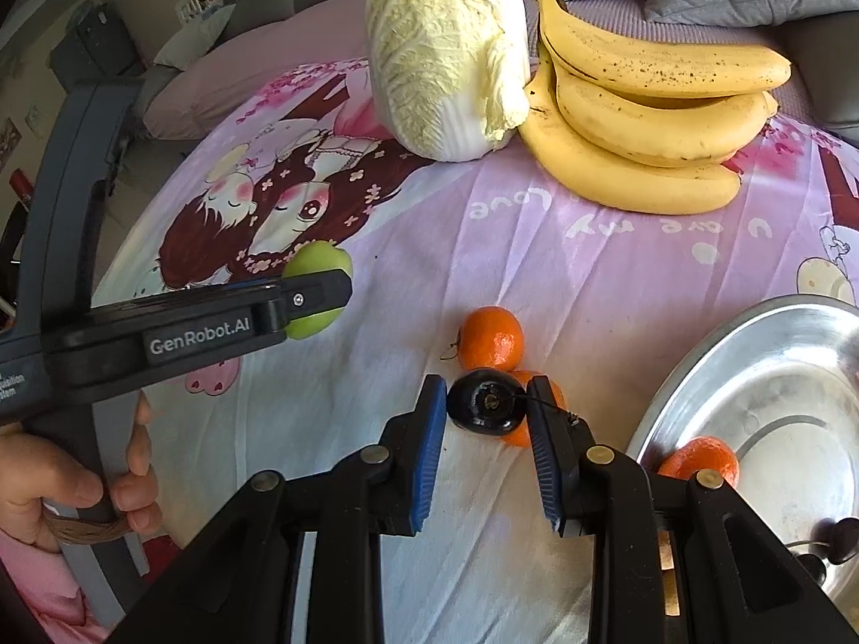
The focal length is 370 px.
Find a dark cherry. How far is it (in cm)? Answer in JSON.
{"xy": [483, 402], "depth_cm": 11.6}
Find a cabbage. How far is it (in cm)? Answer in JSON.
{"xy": [443, 8], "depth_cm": 14.9}
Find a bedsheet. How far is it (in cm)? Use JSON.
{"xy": [613, 294], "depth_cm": 19.8}
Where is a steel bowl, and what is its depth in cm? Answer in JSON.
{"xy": [766, 375], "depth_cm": 15.5}
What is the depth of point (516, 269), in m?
0.22
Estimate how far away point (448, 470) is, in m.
0.17
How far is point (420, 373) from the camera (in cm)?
19.7
